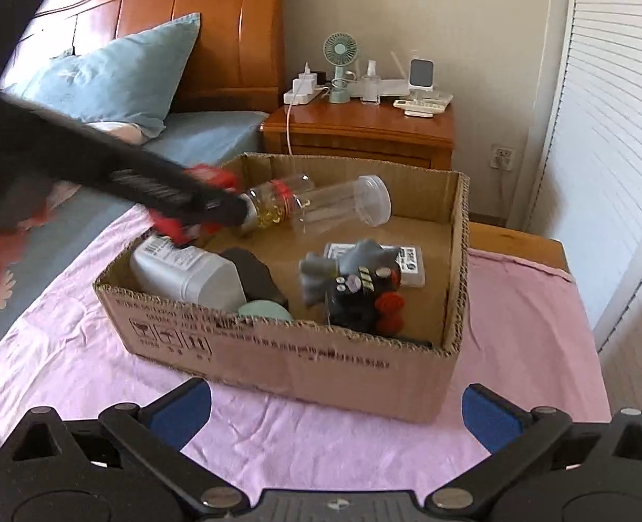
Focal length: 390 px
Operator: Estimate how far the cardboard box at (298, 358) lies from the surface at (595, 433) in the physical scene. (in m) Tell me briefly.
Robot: Around 0.173 meters, point to point.
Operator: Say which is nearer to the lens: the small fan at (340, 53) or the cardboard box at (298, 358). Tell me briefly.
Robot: The cardboard box, I think.
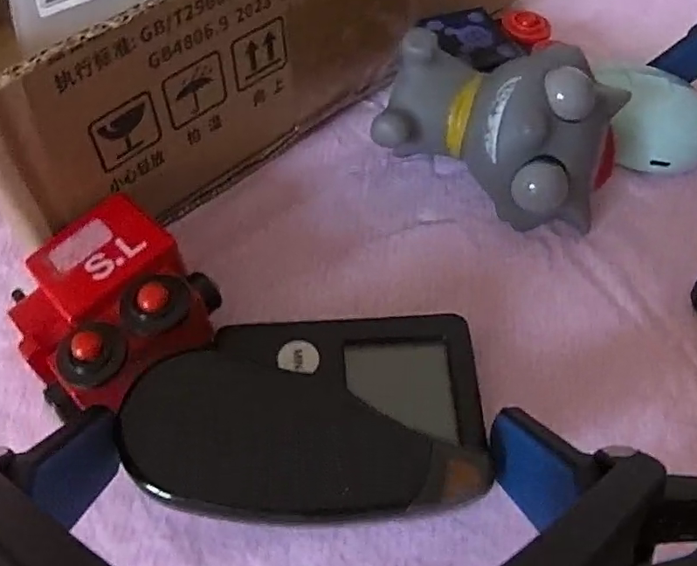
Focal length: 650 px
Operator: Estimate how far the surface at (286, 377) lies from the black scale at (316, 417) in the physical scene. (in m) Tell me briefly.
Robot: Around 0.012 meters, point to point.
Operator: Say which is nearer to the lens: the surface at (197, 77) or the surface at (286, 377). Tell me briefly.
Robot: The surface at (286, 377), I think.
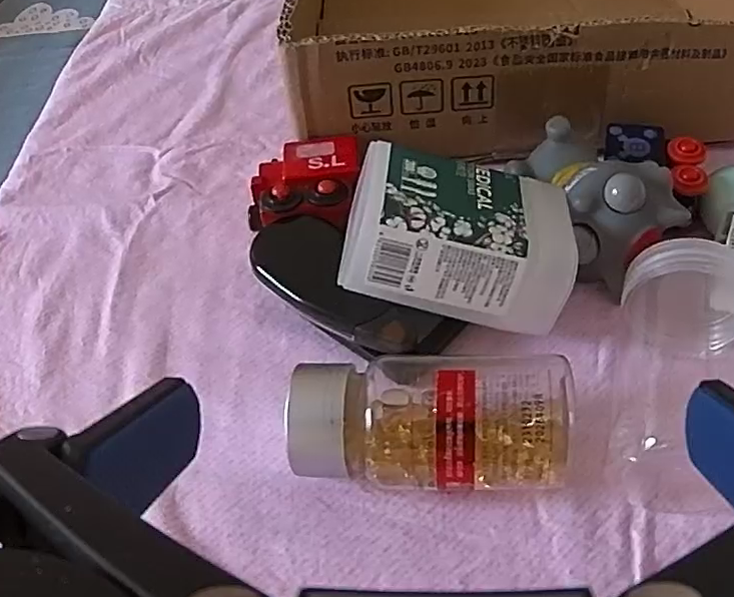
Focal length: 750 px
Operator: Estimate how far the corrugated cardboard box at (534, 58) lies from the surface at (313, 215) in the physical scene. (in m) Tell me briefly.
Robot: Around 0.122 meters, point to point.
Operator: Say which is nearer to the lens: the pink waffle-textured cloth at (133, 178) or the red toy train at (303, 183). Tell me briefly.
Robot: The red toy train, I think.
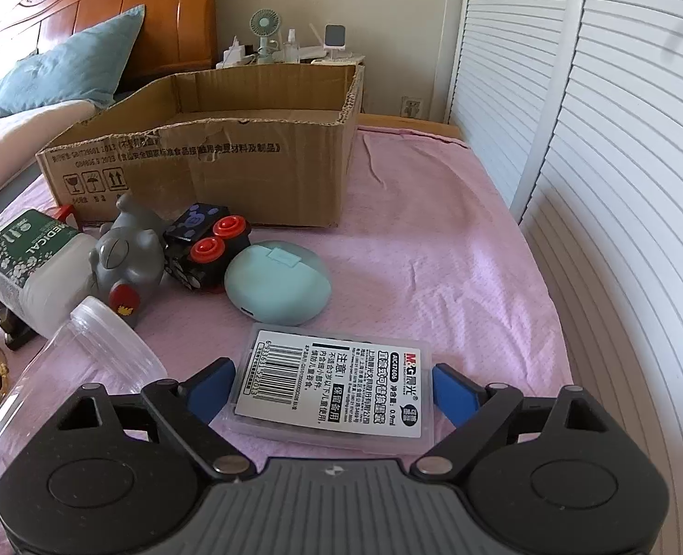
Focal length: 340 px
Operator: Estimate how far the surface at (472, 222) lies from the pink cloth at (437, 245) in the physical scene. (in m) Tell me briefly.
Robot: Around 0.044 meters, point to point.
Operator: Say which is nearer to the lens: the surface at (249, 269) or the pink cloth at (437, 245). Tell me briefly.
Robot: The surface at (249, 269), I think.
